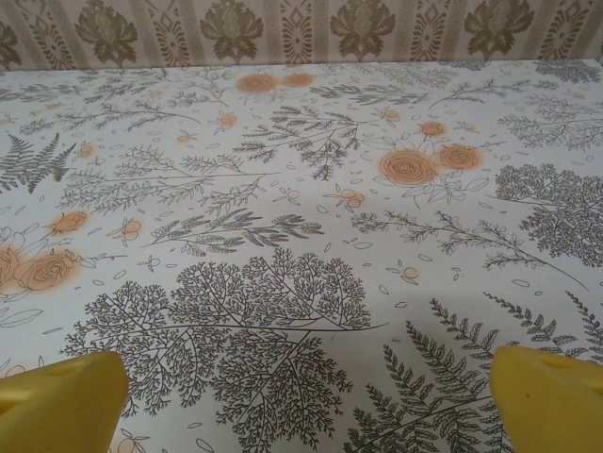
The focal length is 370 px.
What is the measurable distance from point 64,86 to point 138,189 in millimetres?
207

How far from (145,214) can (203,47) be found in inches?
10.24

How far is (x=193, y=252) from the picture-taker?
0.730ft

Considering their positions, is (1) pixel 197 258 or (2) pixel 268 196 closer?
(1) pixel 197 258

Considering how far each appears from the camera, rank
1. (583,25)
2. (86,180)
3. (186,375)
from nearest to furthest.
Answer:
(186,375)
(86,180)
(583,25)

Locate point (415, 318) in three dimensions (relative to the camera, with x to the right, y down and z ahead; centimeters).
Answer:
(5.7, 4.7, 18.8)

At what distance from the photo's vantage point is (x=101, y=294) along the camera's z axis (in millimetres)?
205

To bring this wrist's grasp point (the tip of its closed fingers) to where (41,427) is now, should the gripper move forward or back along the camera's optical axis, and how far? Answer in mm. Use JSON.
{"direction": "back", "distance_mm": 27}

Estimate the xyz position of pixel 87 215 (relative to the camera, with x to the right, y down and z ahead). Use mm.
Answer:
(-147, -7, 247)

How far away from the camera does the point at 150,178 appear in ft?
0.89

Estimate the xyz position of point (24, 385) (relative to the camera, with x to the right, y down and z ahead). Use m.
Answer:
(-0.056, 0.032, 0.073)

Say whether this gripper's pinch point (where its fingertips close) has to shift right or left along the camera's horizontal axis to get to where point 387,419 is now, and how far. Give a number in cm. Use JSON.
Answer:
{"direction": "right", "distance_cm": 3.5}

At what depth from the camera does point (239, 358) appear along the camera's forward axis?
0.18m

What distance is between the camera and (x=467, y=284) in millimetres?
200

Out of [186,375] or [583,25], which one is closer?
[186,375]

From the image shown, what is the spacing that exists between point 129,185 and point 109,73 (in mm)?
201

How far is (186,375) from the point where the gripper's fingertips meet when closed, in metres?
0.10

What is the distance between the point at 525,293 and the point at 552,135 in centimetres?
16.2

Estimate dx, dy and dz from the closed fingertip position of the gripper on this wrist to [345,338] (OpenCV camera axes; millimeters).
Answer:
(19, 20, 89)

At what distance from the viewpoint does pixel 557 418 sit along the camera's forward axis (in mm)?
71

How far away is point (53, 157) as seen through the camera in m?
0.29

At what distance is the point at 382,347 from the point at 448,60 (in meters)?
0.36

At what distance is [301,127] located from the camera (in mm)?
307

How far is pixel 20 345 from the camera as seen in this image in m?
0.19

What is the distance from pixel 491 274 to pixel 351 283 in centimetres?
7.8

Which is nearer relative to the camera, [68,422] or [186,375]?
[68,422]

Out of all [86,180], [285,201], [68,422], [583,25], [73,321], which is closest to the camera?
[68,422]
